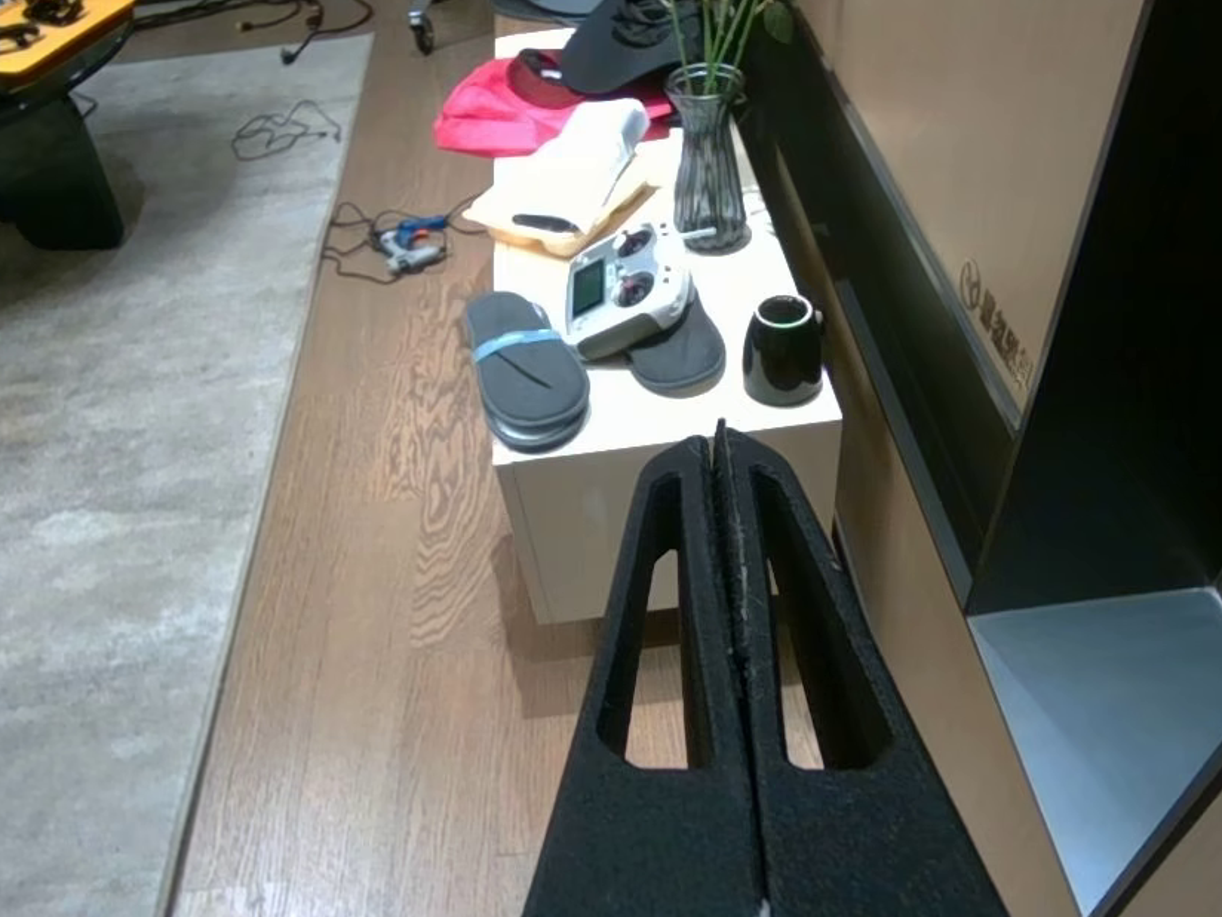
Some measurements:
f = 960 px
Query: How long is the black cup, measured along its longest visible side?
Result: 0.12 m.
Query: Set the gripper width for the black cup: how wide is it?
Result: 0.08 m.
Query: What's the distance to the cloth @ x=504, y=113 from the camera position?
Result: 1.52 m.
